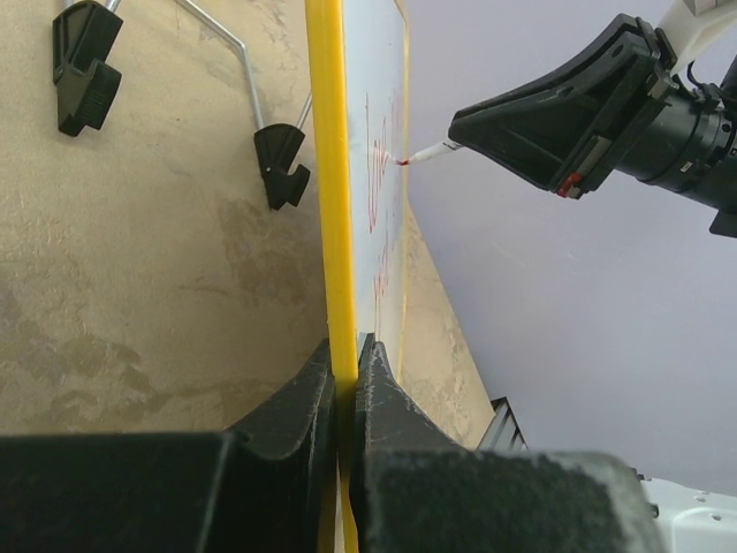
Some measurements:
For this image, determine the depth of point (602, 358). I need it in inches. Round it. Approximately 24 inches
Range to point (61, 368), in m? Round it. Approximately 0.18 metres
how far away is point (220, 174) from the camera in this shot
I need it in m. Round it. Approximately 0.32 metres
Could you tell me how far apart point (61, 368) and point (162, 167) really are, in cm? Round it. Approximately 14 centimetres
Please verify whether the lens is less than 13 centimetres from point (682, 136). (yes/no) No
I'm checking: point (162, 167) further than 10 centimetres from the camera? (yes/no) Yes
